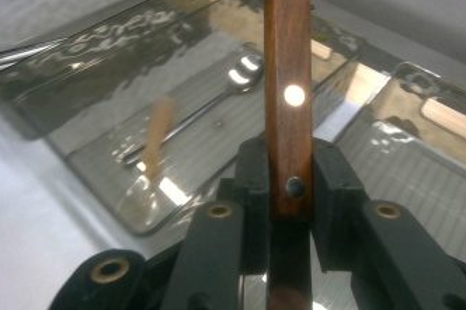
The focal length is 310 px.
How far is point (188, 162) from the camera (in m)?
0.283
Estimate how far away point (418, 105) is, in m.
0.292
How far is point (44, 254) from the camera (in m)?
0.228
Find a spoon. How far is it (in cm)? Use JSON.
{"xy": [246, 72], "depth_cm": 33.2}
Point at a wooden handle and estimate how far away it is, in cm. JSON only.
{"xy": [287, 17], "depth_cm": 9.1}
